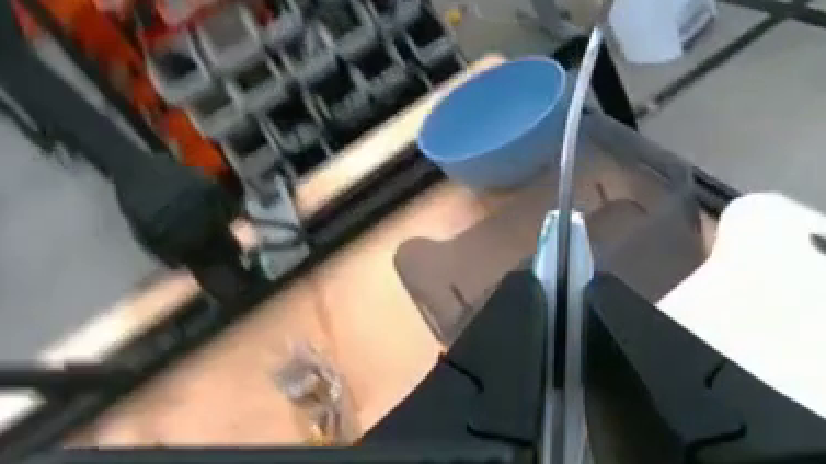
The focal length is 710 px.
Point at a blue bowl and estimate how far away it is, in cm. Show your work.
Pixel: (511, 99)
Endpoints: (441, 168), (566, 84)
Apparent span = √((566 − 441)² + (168 − 84)²) = 151 px
Actual span ≈ 13.5 cm
Distance = focal length × actual span / apparent span = 710 × 13.5 / 151 = 63.5 cm
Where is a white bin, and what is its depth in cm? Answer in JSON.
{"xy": [667, 7], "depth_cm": 221.3}
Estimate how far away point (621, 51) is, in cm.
239.2
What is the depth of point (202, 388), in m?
0.64
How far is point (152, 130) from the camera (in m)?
2.53
